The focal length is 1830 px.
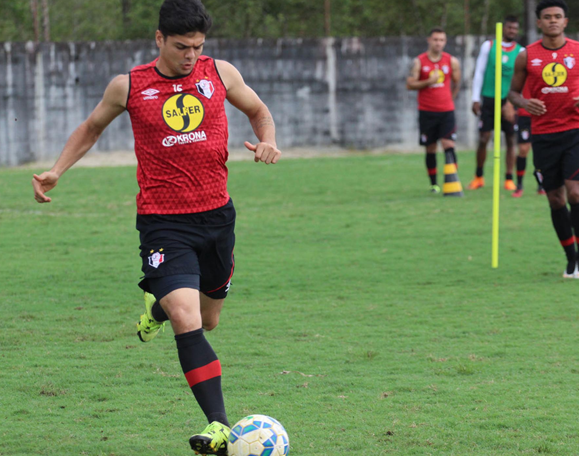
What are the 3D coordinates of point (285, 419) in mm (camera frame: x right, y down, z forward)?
(-17, 903, 8653)

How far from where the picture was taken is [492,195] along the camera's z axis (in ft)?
90.1

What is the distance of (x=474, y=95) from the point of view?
26.1 metres

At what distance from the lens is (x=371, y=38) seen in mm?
45547

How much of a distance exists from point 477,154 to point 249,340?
52.9 feet

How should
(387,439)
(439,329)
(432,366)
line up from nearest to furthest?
(387,439) → (432,366) → (439,329)

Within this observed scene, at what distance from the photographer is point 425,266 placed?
17.2 metres

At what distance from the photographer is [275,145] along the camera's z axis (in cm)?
874

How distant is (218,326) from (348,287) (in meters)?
2.91

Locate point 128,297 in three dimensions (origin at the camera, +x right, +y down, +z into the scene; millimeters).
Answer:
(-1291, 559, 14716)

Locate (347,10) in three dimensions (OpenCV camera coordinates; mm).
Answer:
(2249, -8450, 71278)

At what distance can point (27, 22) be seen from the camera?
51607 millimetres

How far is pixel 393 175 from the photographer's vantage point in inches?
1366

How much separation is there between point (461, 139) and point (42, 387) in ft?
125

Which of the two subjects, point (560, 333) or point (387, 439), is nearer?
point (387, 439)

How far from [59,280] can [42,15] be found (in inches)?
1166

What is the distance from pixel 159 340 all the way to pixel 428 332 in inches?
70.2

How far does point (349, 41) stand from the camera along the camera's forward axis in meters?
45.8

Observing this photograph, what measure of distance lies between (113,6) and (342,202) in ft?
139

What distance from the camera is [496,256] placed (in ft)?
55.8

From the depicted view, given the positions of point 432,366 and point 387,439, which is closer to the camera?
point 387,439

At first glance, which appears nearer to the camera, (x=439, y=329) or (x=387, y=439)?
(x=387, y=439)

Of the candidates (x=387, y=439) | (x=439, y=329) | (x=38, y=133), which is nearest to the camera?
(x=387, y=439)
